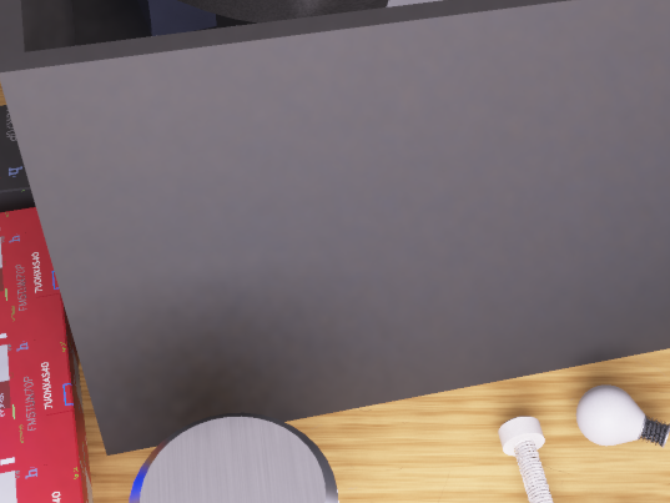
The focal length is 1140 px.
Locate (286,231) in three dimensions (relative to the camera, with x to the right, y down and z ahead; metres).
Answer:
(-0.018, -0.007, 0.418)

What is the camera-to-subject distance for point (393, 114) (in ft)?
1.263

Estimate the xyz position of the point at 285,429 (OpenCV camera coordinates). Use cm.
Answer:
(-1.6, 5.8, 37.3)

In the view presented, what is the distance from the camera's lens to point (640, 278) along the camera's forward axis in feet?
1.618

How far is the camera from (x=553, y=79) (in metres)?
0.389

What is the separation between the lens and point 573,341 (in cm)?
52.0

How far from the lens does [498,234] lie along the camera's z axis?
0.447 m

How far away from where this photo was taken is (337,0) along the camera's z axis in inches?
25.06

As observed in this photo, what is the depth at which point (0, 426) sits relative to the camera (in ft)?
1.539

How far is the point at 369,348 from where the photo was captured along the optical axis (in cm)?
48.8

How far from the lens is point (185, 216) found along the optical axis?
1.314ft
